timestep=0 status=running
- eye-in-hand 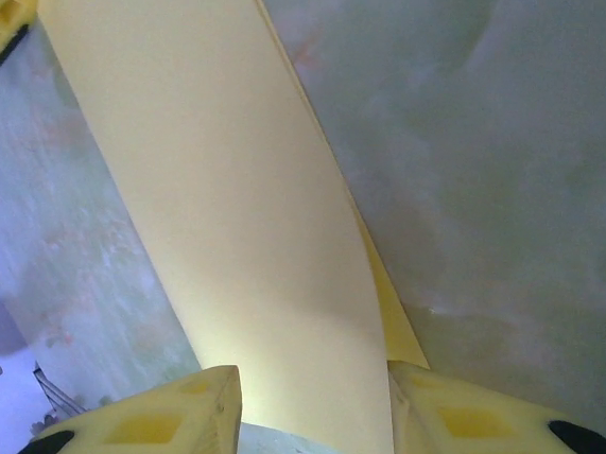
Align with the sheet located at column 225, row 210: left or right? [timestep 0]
Left
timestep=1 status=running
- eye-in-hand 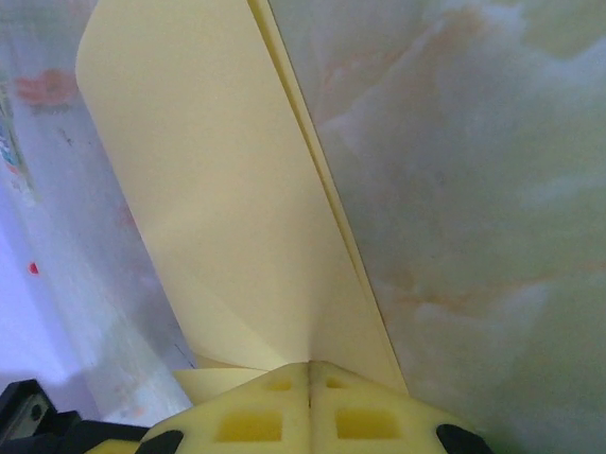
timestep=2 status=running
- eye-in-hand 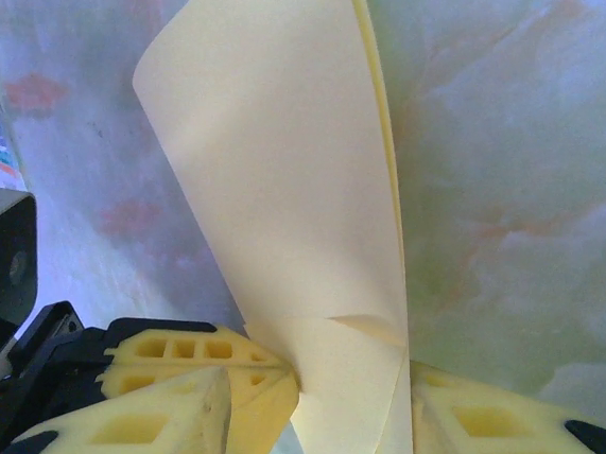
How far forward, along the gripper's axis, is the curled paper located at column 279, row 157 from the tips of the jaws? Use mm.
45 millimetres
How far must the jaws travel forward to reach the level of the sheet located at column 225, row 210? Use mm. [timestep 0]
41 millimetres
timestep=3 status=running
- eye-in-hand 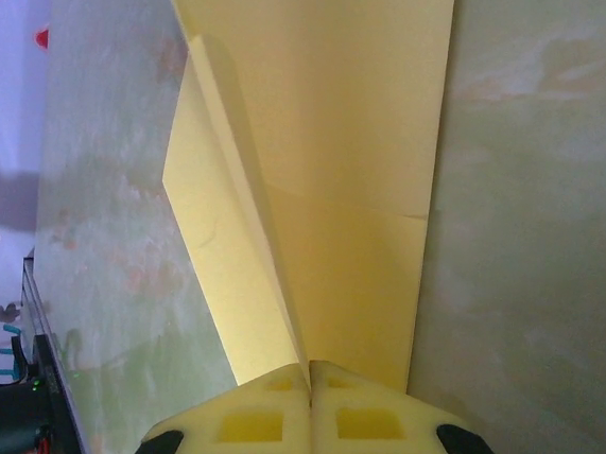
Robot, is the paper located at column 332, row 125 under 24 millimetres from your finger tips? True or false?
False
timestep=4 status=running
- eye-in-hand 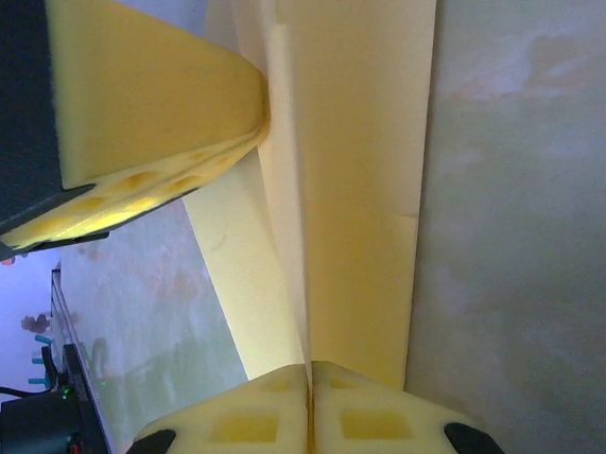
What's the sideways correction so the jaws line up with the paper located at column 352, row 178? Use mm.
9 millimetres to the right
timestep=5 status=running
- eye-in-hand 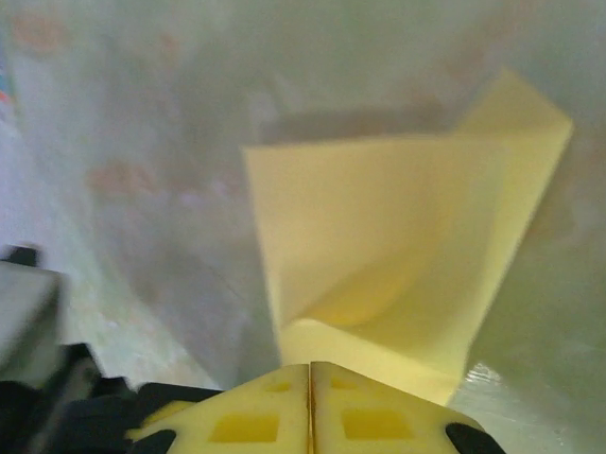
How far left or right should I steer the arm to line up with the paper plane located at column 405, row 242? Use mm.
23 millimetres to the right
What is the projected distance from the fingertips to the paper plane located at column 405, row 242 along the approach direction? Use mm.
19 millimetres
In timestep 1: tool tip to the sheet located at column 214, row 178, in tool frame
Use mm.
22 millimetres to the left / 41 millimetres up / 23 millimetres forward
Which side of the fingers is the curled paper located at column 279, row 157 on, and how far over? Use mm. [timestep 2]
8 millimetres to the left
